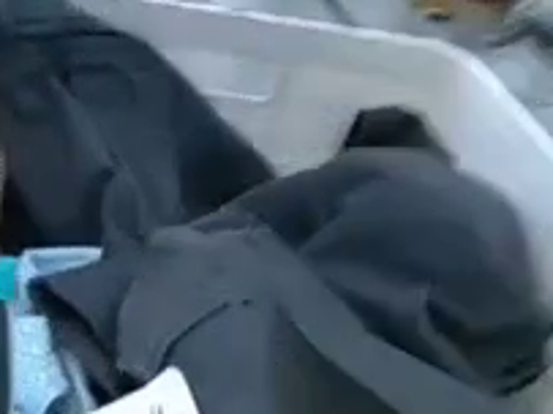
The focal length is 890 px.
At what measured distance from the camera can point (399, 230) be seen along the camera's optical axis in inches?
15.74

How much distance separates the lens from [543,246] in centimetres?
49.1

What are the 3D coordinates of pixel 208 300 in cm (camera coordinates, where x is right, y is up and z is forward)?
(-2.7, -3.6, 34.4)

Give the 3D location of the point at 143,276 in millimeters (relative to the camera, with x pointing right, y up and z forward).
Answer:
(-55, -29, 361)

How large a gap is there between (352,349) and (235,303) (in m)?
0.25

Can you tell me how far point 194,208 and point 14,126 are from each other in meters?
0.11

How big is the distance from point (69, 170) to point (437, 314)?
0.20 m

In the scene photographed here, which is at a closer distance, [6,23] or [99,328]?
[99,328]

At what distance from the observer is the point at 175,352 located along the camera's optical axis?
0.32 m

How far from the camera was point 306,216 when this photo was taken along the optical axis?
0.41m

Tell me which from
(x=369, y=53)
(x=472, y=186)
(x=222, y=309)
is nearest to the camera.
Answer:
(x=222, y=309)

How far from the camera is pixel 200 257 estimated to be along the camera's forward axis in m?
0.37

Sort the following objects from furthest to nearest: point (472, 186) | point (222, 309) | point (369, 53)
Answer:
1. point (369, 53)
2. point (472, 186)
3. point (222, 309)

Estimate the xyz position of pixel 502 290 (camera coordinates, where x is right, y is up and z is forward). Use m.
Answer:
(0.090, -0.035, 0.404)

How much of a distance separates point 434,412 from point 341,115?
516 mm

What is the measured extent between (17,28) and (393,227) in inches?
9.38

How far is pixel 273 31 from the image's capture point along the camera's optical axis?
552 mm

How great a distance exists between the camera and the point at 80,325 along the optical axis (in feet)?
1.16

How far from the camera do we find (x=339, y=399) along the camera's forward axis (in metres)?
0.09

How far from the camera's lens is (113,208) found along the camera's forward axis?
452 mm

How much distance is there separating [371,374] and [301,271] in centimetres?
29.9

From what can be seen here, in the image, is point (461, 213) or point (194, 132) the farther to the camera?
point (194, 132)
